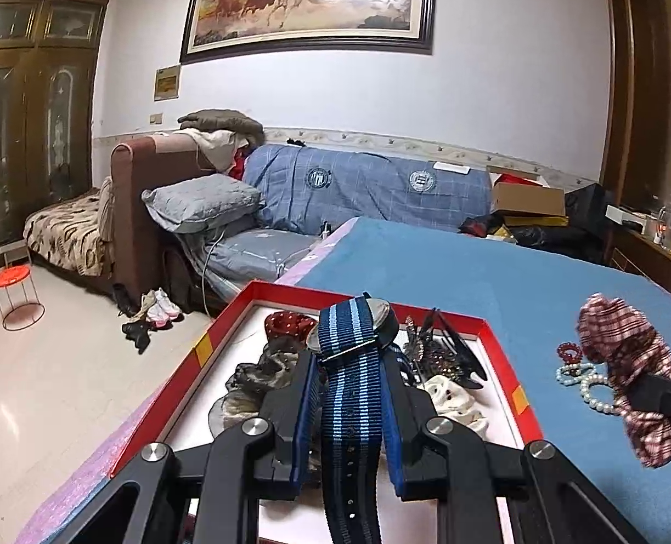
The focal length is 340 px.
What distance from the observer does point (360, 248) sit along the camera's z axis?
59.6 centimetres

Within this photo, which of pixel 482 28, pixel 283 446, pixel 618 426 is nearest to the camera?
pixel 283 446

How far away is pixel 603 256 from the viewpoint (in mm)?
1233

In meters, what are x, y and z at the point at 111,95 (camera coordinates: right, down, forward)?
(-2.229, -1.744, 2.456)

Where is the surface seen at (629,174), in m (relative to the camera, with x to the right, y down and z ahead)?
(1.341, -0.454, 1.060)

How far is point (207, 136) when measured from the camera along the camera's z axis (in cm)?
173.3

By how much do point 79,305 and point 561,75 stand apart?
3176 mm

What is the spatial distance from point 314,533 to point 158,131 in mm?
3004

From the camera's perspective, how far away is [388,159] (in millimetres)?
1776

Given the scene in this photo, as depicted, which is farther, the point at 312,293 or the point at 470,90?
the point at 470,90

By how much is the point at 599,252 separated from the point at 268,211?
176.0 cm

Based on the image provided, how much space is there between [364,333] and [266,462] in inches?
2.38

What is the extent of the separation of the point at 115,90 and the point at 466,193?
3.239 meters

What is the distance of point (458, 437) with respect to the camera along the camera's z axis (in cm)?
7.0

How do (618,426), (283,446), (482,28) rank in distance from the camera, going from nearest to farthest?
(283,446) < (618,426) < (482,28)

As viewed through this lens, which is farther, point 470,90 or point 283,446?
point 470,90

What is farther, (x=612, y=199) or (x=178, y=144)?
(x=178, y=144)

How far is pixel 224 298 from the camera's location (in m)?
1.509

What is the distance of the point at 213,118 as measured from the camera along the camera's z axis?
1728 mm

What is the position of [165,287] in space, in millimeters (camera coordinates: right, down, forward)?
(-955, 88, 1736)

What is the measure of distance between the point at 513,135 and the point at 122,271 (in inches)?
90.87

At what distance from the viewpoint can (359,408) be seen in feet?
0.321

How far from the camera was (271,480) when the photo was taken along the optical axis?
0.209ft
